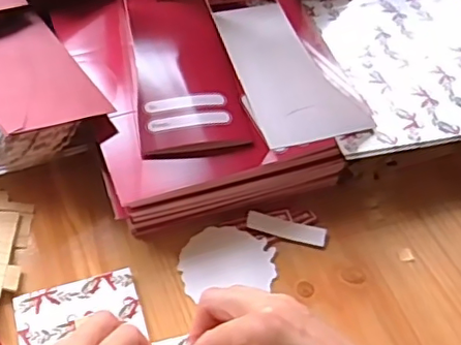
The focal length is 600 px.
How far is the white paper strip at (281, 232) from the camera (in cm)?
46.5
